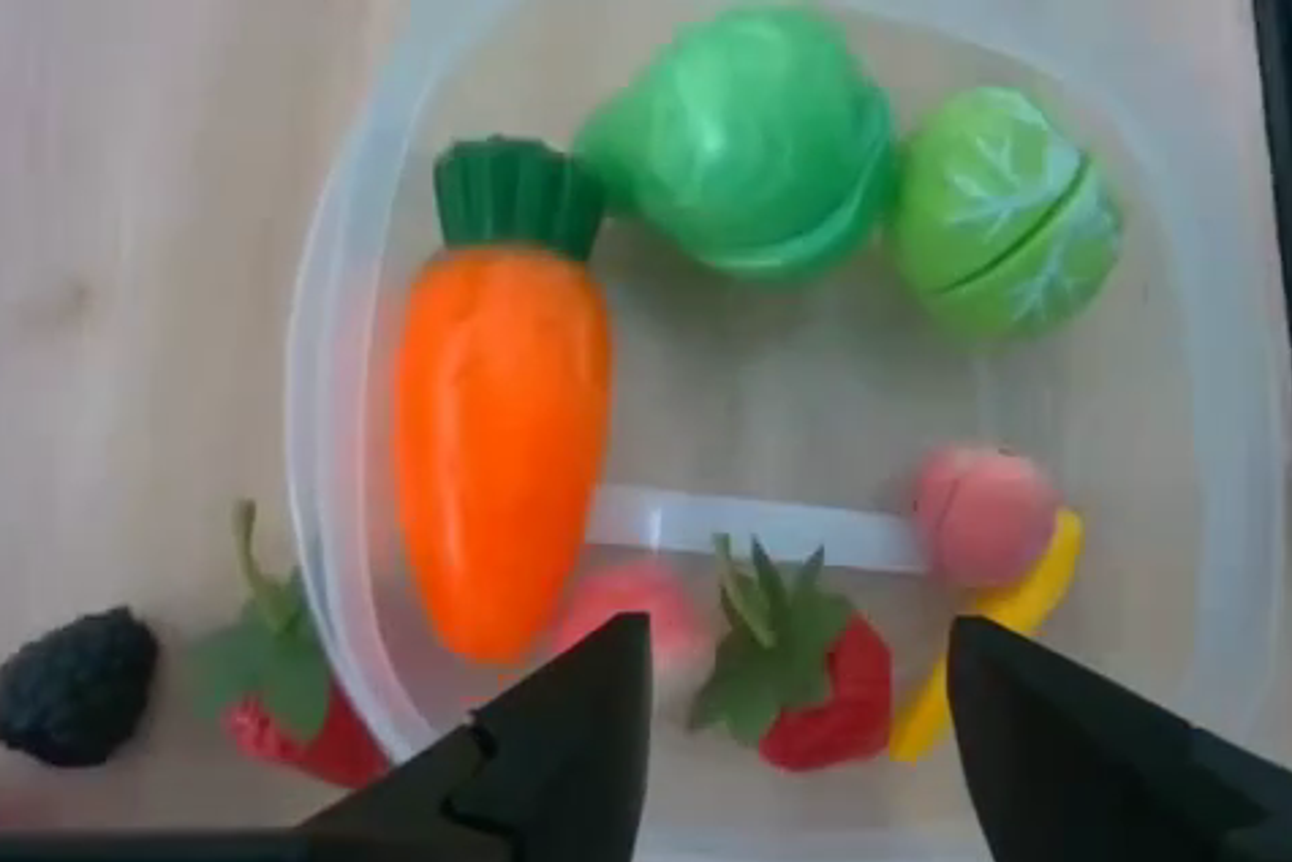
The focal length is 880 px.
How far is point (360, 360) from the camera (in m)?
0.18
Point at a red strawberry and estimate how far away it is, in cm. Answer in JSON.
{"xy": [811, 683], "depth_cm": 15.5}
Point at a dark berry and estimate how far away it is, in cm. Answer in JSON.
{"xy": [77, 683], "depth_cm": 14.4}
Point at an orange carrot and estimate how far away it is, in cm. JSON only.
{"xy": [501, 439], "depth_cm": 14.2}
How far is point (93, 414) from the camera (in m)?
0.17
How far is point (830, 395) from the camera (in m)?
0.20
